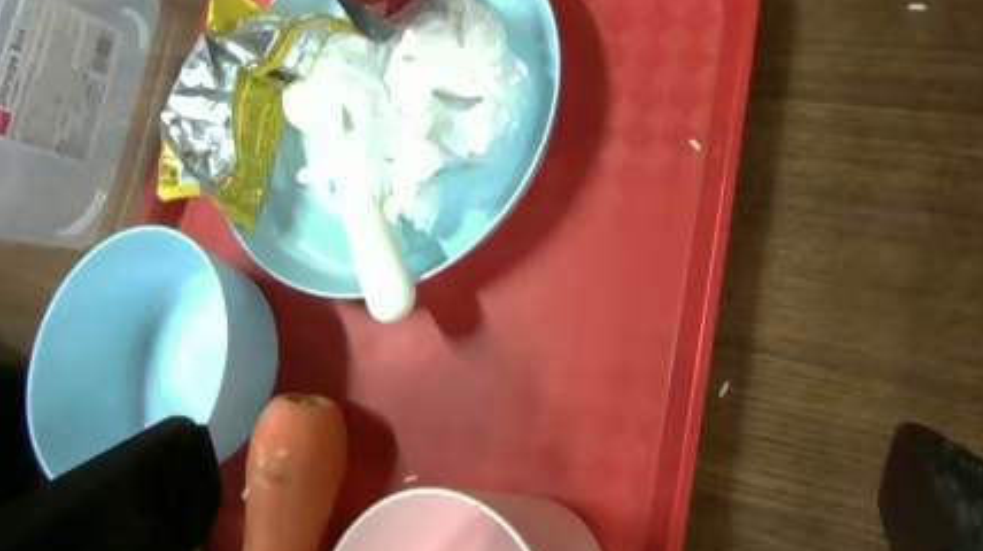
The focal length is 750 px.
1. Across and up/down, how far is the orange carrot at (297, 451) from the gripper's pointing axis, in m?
Shift 0.096 meters left and 0.143 meters down.
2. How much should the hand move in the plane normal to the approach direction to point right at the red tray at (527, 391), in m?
Move the gripper 0.007 meters left and 0.128 meters down.
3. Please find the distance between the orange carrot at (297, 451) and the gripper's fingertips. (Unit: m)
Around 0.226 meters to the orange carrot at (297, 451).
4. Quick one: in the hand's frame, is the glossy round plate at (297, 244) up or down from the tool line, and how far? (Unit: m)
Shift 0.102 meters down.
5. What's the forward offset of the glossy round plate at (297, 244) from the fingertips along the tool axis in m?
About 0.238 meters along the axis.
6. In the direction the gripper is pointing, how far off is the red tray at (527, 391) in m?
The red tray at (527, 391) is 0.164 meters ahead.
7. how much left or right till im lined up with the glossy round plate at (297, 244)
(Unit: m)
About 0.118 meters left, I think.
